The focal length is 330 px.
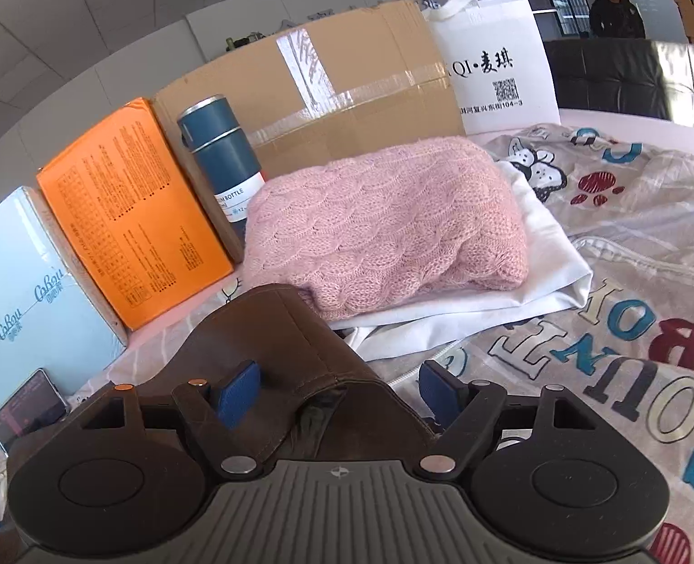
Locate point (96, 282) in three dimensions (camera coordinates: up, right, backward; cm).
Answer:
(0.1, -36.9, -39.3)

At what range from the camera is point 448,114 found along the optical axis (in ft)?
1.576

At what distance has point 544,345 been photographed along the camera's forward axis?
0.556 feet

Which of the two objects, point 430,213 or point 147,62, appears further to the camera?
point 147,62

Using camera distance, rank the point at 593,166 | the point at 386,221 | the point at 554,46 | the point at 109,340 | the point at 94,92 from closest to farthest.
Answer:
the point at 386,221, the point at 593,166, the point at 109,340, the point at 554,46, the point at 94,92

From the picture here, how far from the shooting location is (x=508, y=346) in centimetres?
18.1

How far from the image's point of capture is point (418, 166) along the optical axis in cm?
24.4

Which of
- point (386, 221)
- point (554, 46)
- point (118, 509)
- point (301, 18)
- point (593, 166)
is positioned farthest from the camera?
point (301, 18)

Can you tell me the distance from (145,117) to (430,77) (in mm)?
423

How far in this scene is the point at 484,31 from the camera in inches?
16.75

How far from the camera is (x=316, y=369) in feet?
0.440

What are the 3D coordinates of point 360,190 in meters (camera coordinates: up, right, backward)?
(0.070, 0.010, -0.251)

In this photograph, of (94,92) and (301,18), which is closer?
(94,92)

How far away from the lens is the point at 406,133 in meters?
0.475

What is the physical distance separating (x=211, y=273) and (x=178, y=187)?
0.133m

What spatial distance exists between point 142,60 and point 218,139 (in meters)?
3.715

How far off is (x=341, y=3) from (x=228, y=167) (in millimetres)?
4367

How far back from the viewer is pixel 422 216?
218 millimetres

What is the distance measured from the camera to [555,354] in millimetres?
162

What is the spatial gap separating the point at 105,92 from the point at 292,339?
399.6 centimetres

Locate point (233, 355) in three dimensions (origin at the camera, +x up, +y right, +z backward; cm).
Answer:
(-3.8, -5.7, -16.1)

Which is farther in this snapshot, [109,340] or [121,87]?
[121,87]

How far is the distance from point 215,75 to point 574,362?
48.4 centimetres
